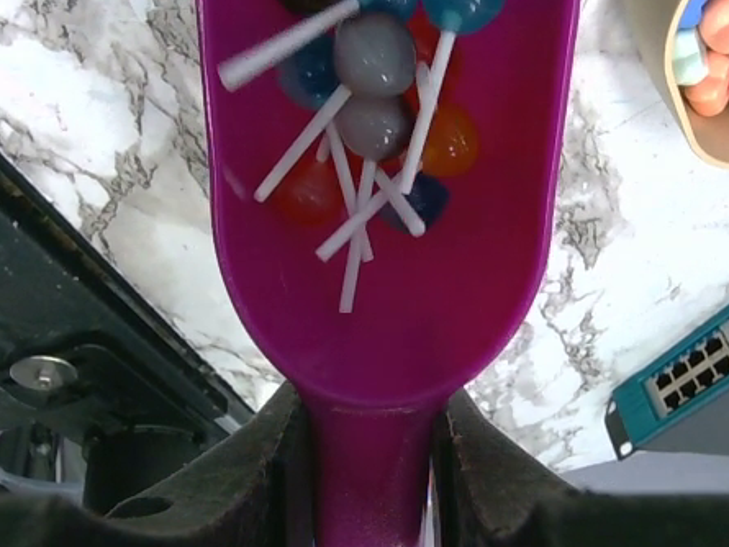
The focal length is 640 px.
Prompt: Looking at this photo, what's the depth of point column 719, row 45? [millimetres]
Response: About 203 mm from the camera.

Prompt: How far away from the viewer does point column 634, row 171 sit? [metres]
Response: I'd say 0.276 m.

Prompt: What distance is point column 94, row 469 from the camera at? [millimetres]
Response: Roughly 346 mm from the viewpoint.

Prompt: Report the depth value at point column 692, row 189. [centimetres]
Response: Roughly 28.9 cm.

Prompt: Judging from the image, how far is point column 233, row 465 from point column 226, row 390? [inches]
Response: Just about 11.9 in.

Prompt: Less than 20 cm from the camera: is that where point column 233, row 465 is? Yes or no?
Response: yes

